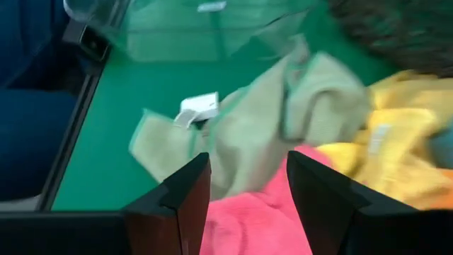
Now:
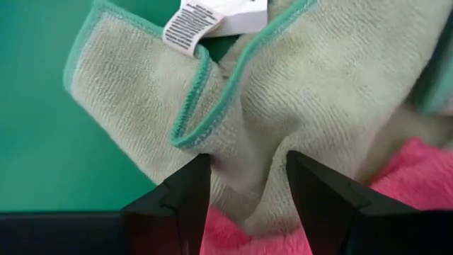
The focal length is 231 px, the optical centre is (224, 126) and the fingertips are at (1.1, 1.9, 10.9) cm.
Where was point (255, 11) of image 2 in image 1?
[212, 109]
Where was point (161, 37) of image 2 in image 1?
[173, 123]
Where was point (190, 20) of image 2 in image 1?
[185, 116]
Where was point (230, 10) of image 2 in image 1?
[202, 110]
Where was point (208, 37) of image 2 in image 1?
[195, 121]
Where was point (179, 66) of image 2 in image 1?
[184, 134]
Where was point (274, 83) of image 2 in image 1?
[227, 134]
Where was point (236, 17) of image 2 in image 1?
[204, 112]
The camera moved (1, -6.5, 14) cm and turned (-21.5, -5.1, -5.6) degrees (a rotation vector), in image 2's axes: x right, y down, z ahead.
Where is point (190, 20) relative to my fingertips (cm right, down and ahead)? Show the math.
In image 1: (185, 116)
Lens distortion: small, but the point shifts too little to triangulate reliably
Depth by eye ≈ 12.2 cm
Right of the camera = (x - centre x) · depth / focal length = (190 - 224) · 12.2 / 231 = -1.8 cm
Down from the camera = (y - centre y) · depth / focal length = (20 - 126) · 12.2 / 231 = -5.6 cm
From the fingertips = (right, down, depth) - fingertips = (-1.8, -5.6, 12.2) - (1.1, 1.9, 10.9) = (-2.9, -7.5, 1.3) cm
Is that point where the fingertips would close? no
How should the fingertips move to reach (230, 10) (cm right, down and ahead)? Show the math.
In image 1: (202, 110)
Lens distortion: small
Corrected for the turn = (202, 110) rotated by (21.5, 5.1, 5.6) degrees = (228, 15)
Disparity in y = 15 - 10 = 5 px, too small to triangulate
Depth by eye ≈ 11.9 cm
Right of the camera = (x - centre x) · depth / focal length = (230 - 224) · 11.9 / 231 = 0.3 cm
Down from the camera = (y - centre y) · depth / focal length = (10 - 126) · 11.9 / 231 = -6.0 cm
From the fingertips = (right, down, depth) - fingertips = (0.3, -6.0, 11.9) - (1.1, 1.9, 10.9) = (-0.8, -7.9, 1.0) cm
Is that point where the fingertips would close? no
